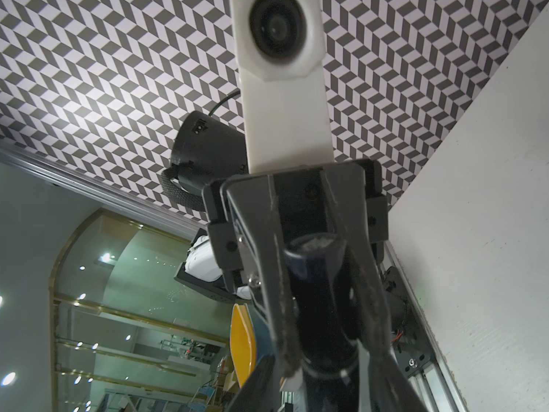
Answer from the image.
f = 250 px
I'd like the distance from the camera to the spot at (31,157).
about 636 mm
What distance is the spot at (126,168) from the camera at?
about 649 mm
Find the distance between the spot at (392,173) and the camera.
about 597 mm
